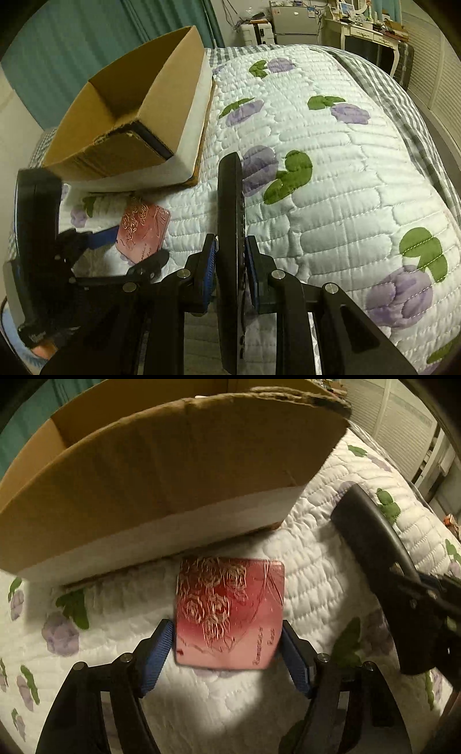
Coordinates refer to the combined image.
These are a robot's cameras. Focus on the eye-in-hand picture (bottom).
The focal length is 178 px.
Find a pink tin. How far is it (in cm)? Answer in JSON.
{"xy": [231, 610], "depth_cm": 10.0}
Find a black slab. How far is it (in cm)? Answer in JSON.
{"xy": [372, 532], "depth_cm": 8.2}
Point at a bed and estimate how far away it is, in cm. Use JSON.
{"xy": [317, 567], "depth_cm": 11.1}
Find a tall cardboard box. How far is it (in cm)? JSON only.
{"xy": [173, 480], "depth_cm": 5.1}
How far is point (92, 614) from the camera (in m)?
0.104
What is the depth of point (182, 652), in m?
0.096
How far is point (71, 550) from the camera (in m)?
0.061
